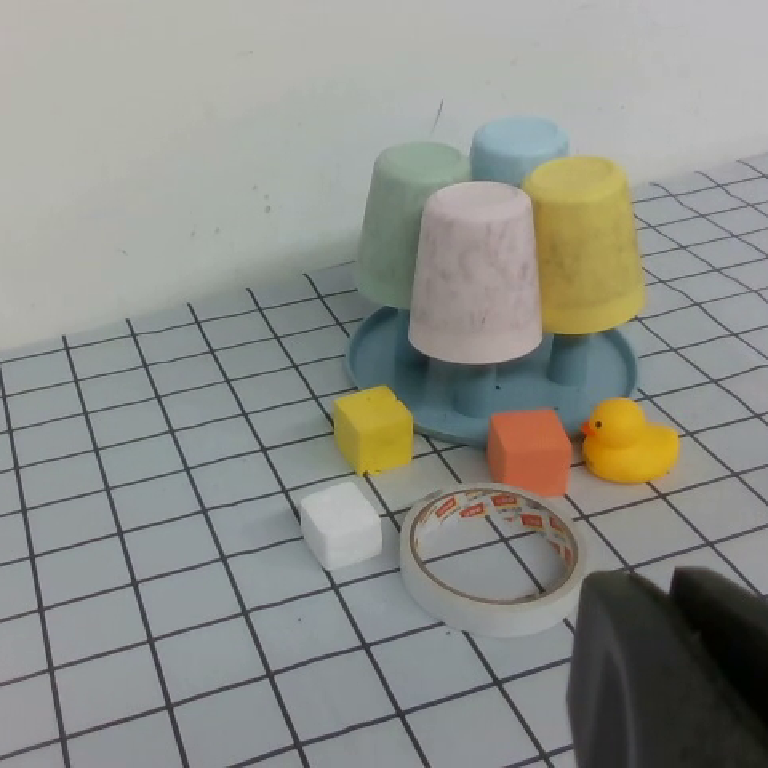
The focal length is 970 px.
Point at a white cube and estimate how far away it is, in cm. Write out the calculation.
Location: (341, 532)
Edges: (327, 489), (354, 562)
Size in the image = sqrt((354 - 327)^2 + (562 - 489)^2) = 78 px
Real size ≈ 4.0 cm
Depth = focal length * real size / size in the image = 970 * 4.0 / 78 = 49.7 cm
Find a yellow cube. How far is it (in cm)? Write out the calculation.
Location: (373, 420)
Edges: (363, 390), (385, 469)
Size in the image = sqrt((385 - 363)^2 + (469 - 390)^2) = 82 px
Real size ≈ 4.6 cm
Depth = focal length * real size / size in the image = 970 * 4.6 / 82 = 54.4 cm
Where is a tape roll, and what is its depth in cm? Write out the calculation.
Location: (530, 615)
Edges: (400, 560), (586, 560)
Size in the image = 586 - 400 = 186 px
Real size ≈ 8.9 cm
Depth = focal length * real size / size in the image = 970 * 8.9 / 186 = 46.4 cm
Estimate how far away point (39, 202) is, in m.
0.629
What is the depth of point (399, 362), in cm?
63.2
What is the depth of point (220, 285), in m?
0.718
